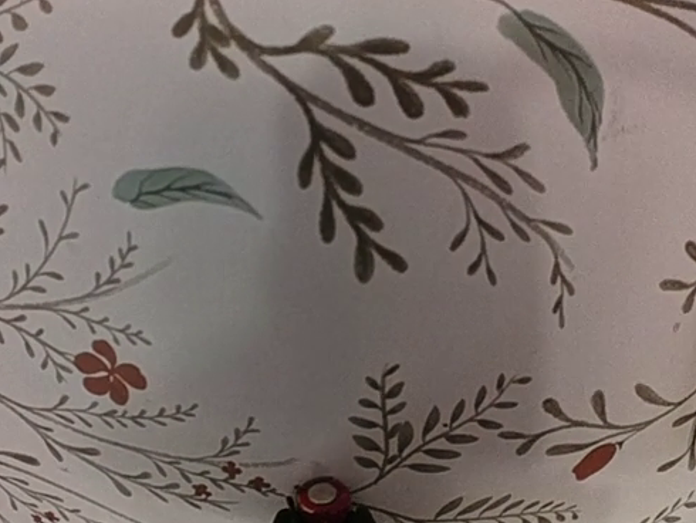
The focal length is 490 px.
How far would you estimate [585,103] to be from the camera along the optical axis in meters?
0.07

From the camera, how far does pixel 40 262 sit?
7.7 cm

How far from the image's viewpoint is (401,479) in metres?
0.09

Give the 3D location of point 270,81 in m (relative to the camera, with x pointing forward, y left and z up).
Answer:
(0.069, 0.011, 0.027)

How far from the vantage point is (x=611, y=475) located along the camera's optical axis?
9.1 centimetres

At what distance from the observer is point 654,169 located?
0.07 metres

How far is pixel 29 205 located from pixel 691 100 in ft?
0.39

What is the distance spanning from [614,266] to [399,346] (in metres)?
0.04

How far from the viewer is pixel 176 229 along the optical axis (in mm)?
75

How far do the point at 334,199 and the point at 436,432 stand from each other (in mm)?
47

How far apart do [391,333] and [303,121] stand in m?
0.04

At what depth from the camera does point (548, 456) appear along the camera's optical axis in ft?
0.29

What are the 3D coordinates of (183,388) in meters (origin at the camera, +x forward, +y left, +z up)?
(0.084, 0.030, -0.023)

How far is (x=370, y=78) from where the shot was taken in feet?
0.23

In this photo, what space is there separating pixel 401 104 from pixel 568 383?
5.9 centimetres

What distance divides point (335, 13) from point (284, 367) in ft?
0.19

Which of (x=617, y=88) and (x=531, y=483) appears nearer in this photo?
(x=617, y=88)

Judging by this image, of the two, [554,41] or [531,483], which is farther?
[531,483]

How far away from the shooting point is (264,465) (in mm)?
89

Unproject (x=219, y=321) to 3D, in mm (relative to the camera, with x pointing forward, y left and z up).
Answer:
(80, 22, -10)
